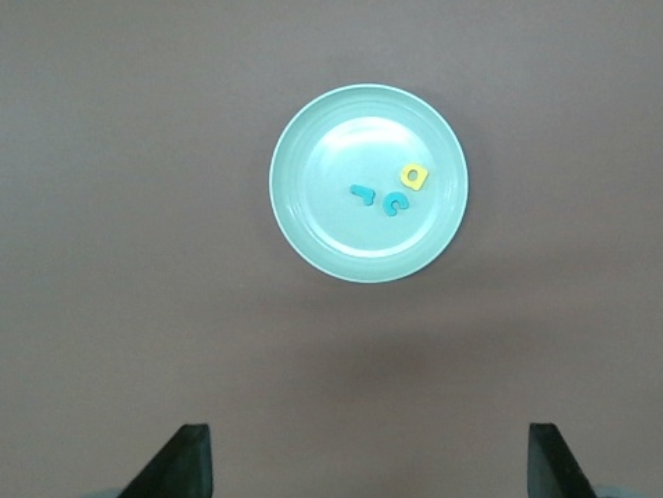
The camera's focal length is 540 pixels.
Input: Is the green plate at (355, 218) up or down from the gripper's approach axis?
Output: up
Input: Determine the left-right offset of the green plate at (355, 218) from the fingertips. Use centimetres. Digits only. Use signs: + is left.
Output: 4.2
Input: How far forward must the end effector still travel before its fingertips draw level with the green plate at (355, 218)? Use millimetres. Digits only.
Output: 398
